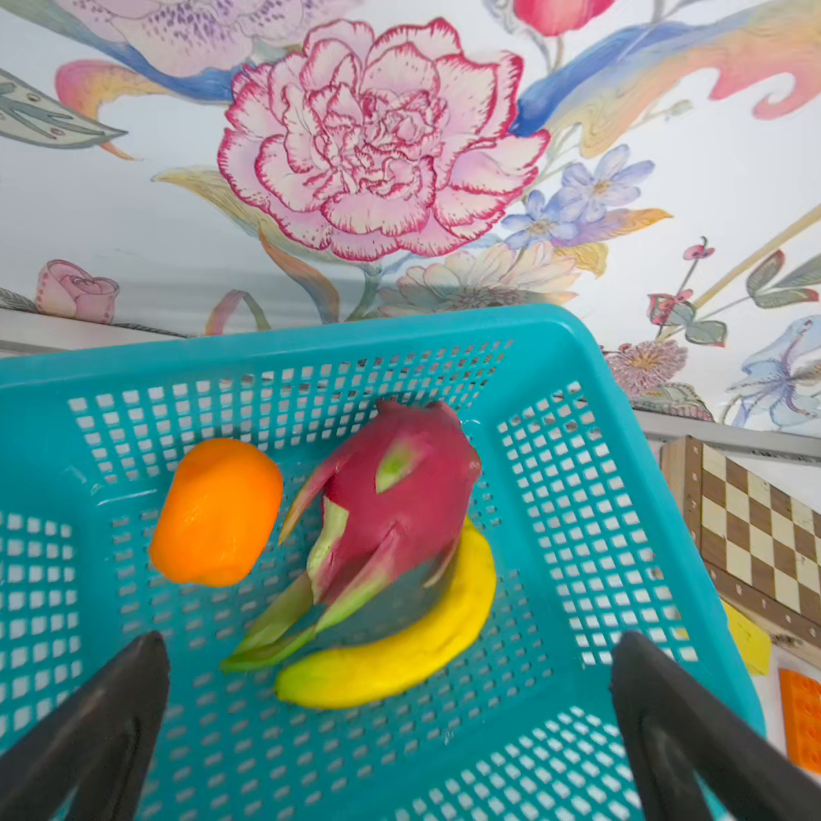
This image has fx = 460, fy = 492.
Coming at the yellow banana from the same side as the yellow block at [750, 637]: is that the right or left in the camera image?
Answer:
right
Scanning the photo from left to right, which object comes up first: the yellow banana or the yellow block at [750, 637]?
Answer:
the yellow banana
